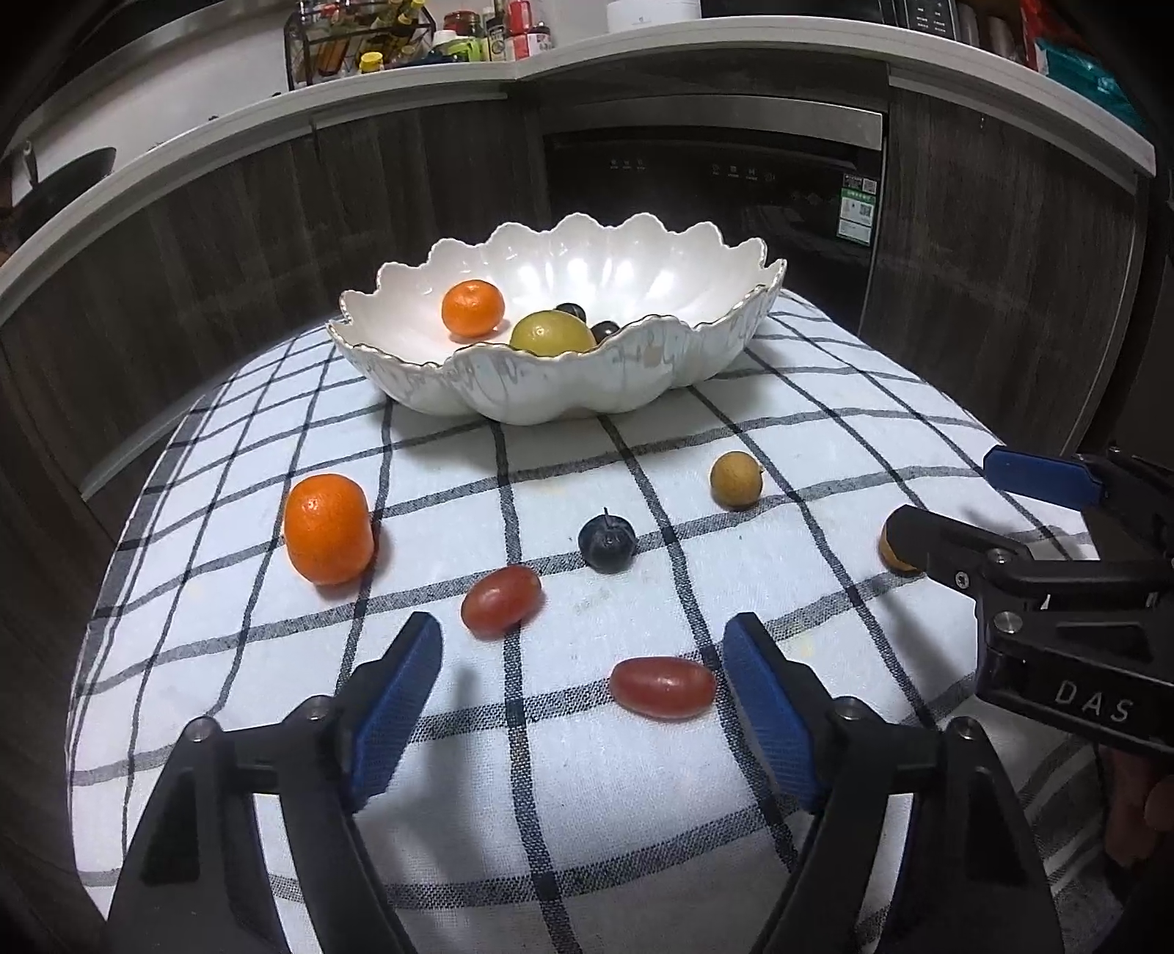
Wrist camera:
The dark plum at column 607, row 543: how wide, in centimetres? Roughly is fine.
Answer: 2 cm
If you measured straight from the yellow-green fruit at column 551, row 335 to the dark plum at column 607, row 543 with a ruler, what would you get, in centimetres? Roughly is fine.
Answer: 11 cm
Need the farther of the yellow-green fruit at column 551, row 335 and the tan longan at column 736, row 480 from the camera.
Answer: The yellow-green fruit
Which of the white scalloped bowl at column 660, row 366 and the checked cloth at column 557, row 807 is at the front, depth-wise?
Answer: The checked cloth
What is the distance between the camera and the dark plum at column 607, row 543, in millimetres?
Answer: 159 mm
